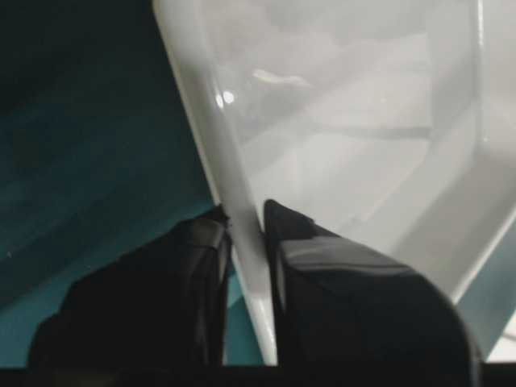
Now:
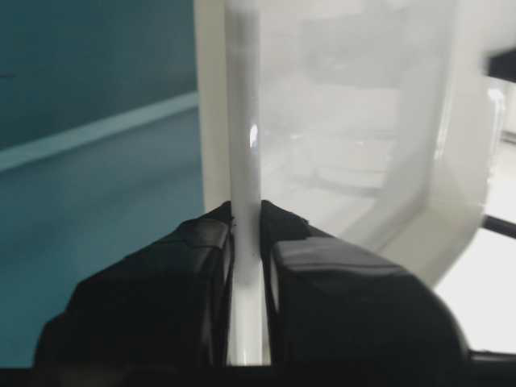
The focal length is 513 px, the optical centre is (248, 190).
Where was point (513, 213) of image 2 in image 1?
out of view
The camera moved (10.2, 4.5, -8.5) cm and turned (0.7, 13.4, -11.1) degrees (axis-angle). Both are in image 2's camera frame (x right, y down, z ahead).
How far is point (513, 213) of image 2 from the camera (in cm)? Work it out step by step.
Same point in image 1: out of view, so can't triangulate
Depth: about 117.8 cm
